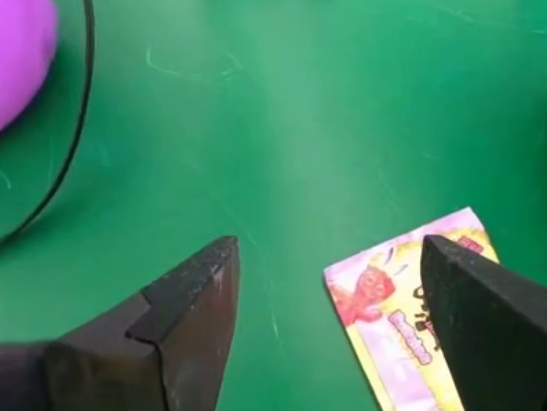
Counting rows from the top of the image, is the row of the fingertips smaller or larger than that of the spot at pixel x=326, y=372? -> smaller
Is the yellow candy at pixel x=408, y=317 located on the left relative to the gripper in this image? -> no
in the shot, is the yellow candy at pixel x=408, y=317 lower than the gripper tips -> yes
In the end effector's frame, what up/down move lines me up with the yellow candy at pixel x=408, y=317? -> down: 2.7 inches
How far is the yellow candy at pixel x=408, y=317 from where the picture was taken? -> 7.8 inches
